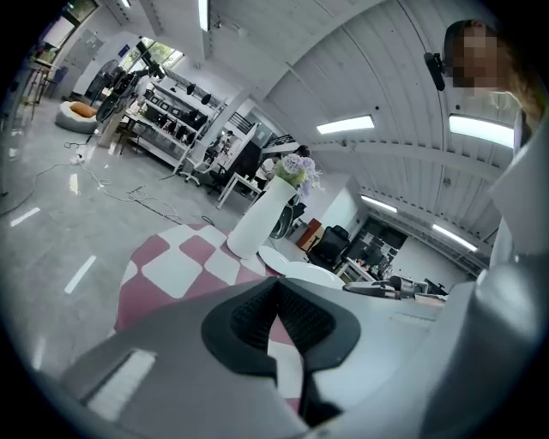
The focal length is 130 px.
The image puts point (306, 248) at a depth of 374 centimeters.
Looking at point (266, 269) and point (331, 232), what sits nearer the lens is point (266, 269).
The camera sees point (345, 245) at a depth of 213 centimeters.
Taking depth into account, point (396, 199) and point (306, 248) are 300 centimeters apart.
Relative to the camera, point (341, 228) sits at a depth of 222 centimeters.
